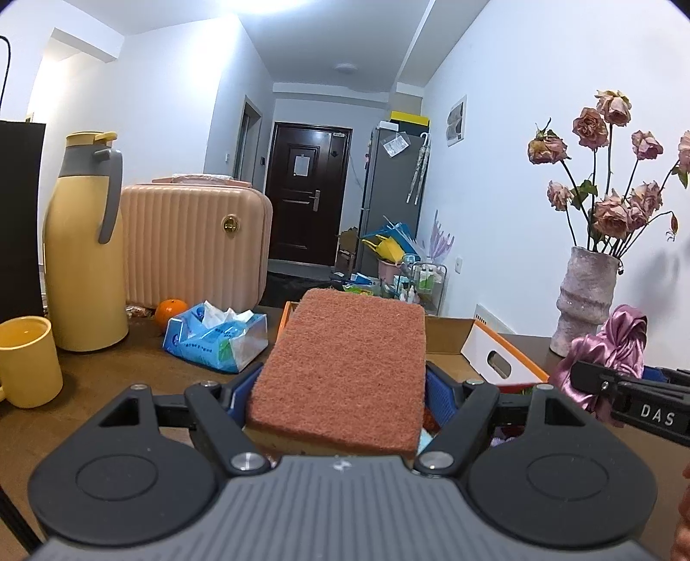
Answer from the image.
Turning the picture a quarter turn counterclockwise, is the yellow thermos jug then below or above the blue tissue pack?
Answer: below
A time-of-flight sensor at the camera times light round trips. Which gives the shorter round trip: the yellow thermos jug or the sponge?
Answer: the sponge
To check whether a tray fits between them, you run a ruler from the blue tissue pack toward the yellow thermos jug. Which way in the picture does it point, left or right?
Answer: left
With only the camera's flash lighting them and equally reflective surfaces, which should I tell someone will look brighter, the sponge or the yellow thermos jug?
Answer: the sponge
